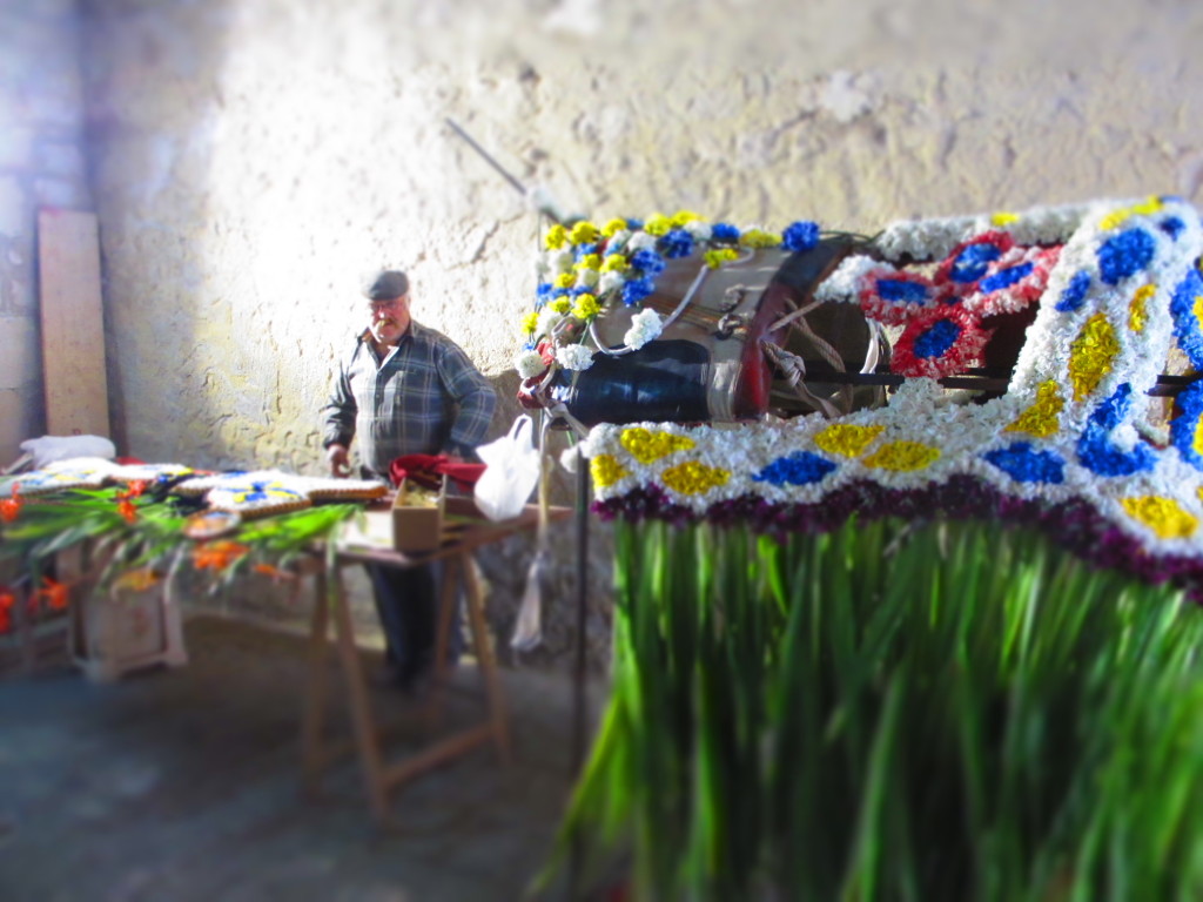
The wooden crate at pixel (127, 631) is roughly 0.42 m across.
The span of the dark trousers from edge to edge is 0.40 m.
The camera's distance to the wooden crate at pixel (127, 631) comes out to 4.84 m.
